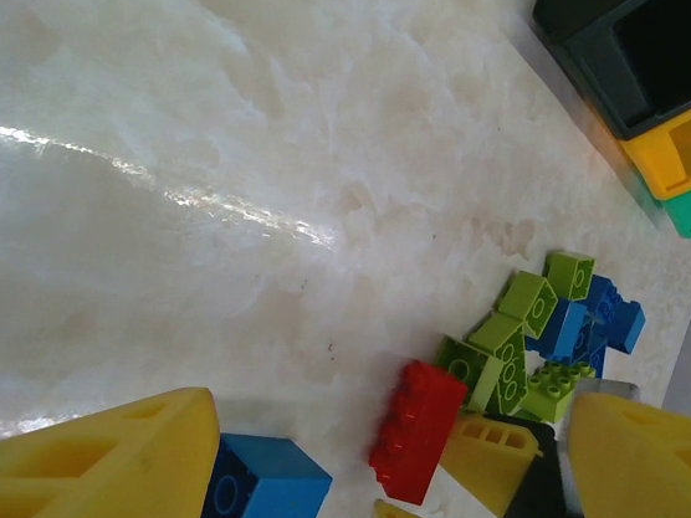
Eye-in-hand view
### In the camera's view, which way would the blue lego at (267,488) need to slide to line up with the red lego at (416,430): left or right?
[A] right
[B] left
A

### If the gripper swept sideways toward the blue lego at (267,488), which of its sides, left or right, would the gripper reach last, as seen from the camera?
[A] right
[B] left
B

